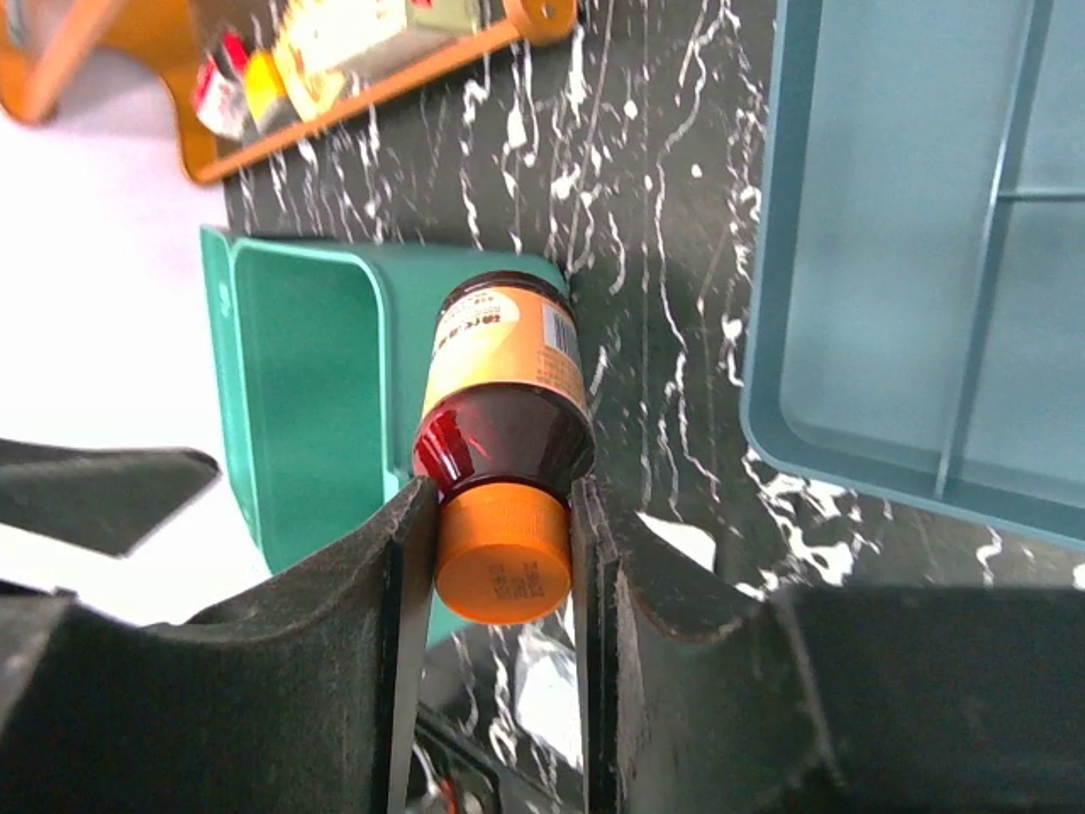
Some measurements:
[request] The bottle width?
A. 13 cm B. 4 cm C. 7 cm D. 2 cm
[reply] B
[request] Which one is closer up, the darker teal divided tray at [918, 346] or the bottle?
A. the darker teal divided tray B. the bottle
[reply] B
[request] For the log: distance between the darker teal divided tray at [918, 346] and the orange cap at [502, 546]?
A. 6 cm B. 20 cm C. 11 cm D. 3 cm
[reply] B
